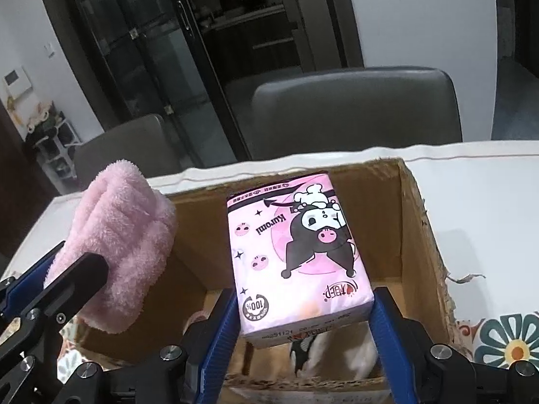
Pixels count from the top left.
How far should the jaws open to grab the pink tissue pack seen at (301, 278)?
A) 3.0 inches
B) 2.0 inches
B)
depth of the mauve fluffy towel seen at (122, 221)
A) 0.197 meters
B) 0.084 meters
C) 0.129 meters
C)
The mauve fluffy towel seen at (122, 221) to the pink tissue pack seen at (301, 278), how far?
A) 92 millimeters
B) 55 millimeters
A)
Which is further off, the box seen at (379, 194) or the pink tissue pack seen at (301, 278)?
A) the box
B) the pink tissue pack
A)
